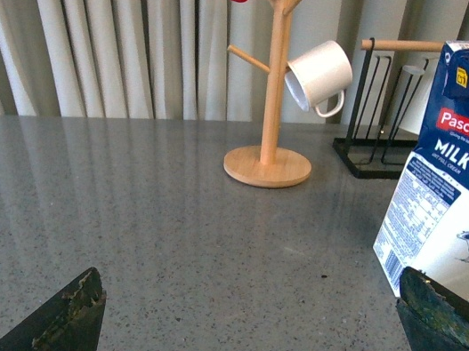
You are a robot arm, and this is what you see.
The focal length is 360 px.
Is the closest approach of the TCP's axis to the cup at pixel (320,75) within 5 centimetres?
No.

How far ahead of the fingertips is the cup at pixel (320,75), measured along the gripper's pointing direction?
38.1 centimetres from the fingertips.

